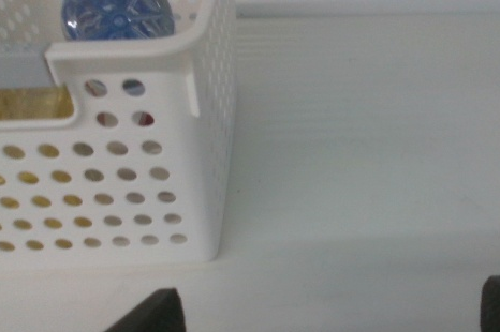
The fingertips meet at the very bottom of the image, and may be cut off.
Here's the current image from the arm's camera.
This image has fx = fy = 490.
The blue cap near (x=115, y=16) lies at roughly 0.29m from the camera.
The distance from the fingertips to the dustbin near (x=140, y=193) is 0.15m.
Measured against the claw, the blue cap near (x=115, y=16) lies left.
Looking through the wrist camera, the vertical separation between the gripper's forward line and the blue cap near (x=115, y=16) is 0.07m up.
